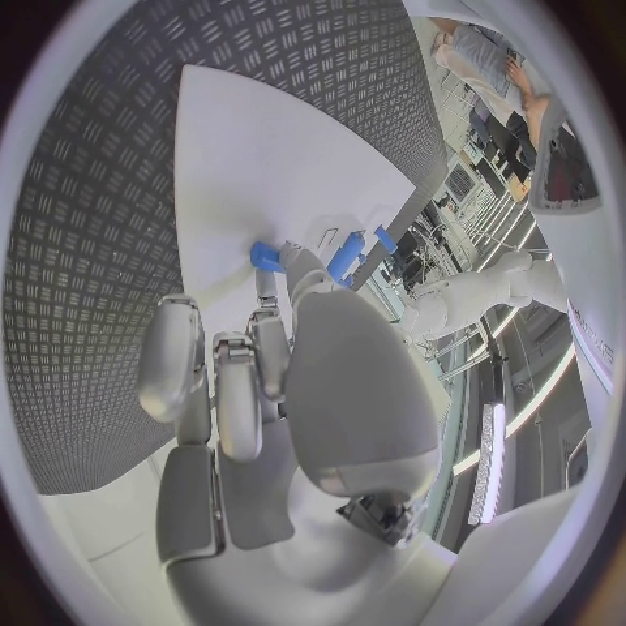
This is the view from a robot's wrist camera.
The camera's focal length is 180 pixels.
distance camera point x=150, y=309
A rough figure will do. 89mm
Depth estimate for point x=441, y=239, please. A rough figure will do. 614mm
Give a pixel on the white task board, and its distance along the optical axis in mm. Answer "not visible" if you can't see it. x=261, y=157, 74mm
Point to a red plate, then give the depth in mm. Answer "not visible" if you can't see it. not visible
